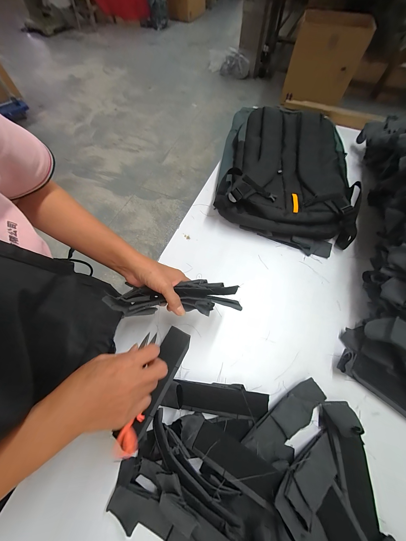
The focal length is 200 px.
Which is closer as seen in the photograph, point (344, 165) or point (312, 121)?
point (344, 165)

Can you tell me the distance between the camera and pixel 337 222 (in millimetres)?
503

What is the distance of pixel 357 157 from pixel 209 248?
656 millimetres

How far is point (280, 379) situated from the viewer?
15.06 inches

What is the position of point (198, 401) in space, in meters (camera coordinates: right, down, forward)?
(-0.007, 0.231, 0.355)

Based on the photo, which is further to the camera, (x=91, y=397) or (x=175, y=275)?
(x=175, y=275)

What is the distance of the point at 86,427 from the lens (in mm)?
199

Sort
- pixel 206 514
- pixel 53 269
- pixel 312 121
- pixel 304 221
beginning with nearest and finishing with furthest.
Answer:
pixel 53 269
pixel 206 514
pixel 304 221
pixel 312 121

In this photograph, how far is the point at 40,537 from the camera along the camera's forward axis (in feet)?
1.02

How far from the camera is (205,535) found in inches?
10.14

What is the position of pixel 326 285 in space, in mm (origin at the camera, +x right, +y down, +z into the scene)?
(296, 36, 481)

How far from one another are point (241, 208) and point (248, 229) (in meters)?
0.06

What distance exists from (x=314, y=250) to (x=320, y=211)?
0.10m

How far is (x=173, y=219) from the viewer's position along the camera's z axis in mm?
1609

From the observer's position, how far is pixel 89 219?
0.967ft

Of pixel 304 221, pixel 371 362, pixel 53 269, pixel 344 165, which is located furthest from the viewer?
pixel 344 165

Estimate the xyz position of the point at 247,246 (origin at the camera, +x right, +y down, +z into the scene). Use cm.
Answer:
(11.6, -6.2, 52.4)

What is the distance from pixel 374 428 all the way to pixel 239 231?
0.48 meters

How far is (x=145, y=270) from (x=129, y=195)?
1.75 meters

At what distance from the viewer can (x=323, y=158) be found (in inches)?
23.11

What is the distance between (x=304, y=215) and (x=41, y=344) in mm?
551

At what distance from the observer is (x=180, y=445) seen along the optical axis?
0.929 ft
